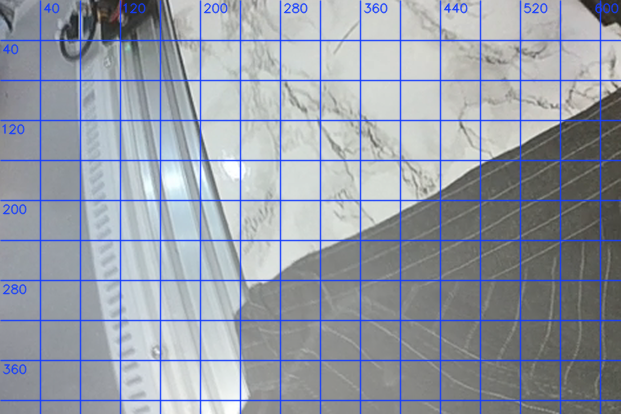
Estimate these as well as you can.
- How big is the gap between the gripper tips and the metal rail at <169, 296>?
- 220mm
